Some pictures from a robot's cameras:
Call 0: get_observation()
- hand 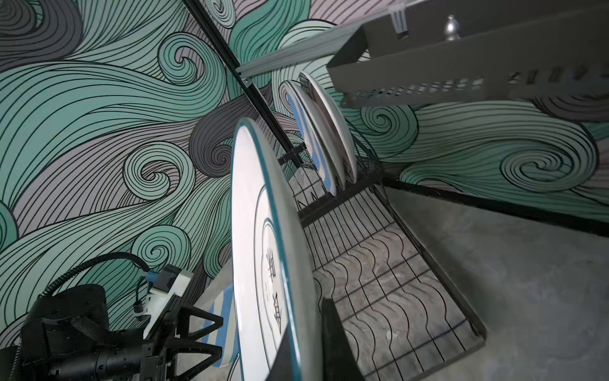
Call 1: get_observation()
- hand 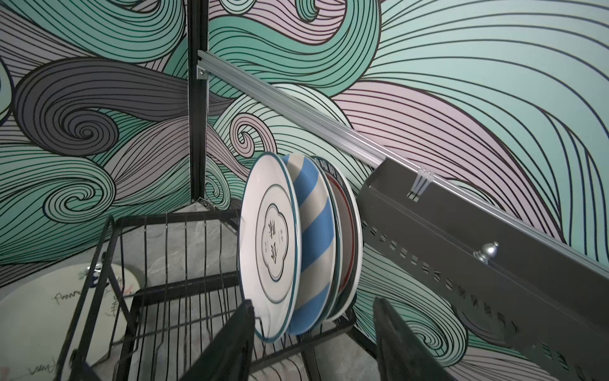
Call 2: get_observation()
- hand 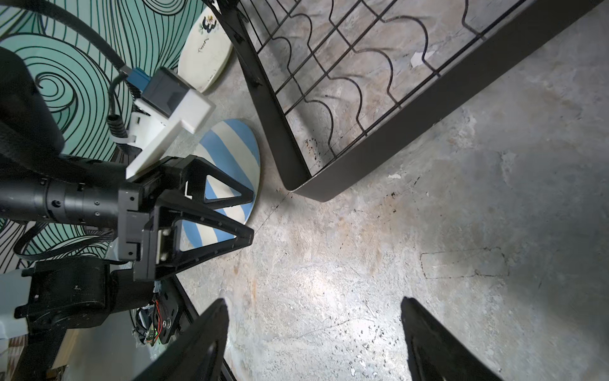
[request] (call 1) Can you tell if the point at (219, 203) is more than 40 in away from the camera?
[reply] no
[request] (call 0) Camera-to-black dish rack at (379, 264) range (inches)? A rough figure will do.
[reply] 19 in
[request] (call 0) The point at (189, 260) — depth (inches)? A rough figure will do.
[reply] 28 in
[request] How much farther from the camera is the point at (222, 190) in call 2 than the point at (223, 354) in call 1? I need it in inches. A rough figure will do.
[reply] 11 in
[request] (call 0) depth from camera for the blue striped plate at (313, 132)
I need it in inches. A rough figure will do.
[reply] 11 in
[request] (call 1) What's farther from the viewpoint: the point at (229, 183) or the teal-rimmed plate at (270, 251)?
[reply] the point at (229, 183)
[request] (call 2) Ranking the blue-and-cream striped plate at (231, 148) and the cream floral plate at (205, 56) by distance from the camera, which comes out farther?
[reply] the cream floral plate
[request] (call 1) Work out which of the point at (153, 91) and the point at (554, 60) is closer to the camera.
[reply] the point at (554, 60)
